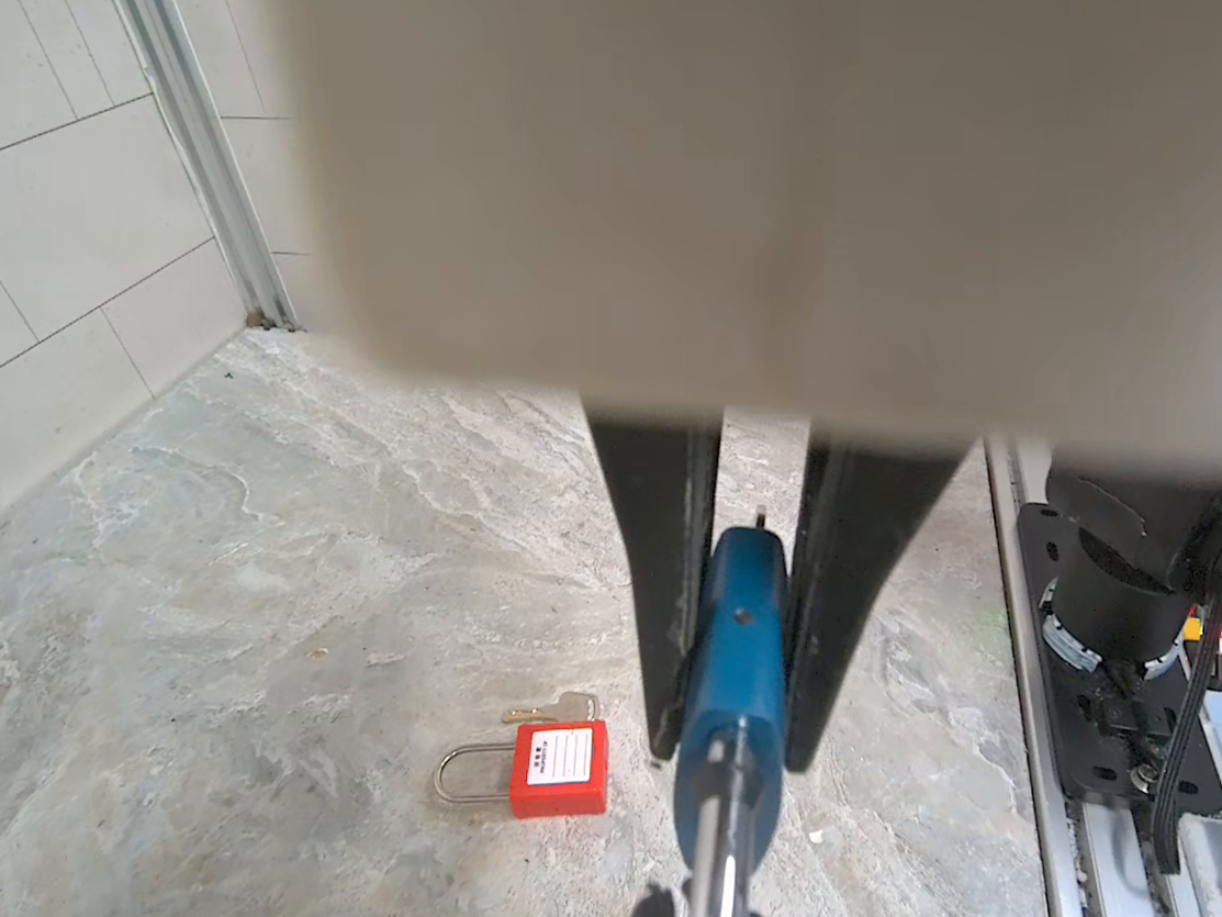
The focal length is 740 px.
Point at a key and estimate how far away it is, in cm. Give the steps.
Position in the image: (575, 705)
Edges: (514, 708), (597, 705)
Apparent size = sqrt((597 - 514)**2 + (708 - 705)**2) = 83 px
True size ~ 4.6 cm
Distance from the camera = focal length * true size / apparent size = 740 * 4.6 / 83 = 41.0 cm
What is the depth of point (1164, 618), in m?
0.373
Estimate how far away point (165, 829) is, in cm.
37.1
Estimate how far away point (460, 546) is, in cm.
51.0
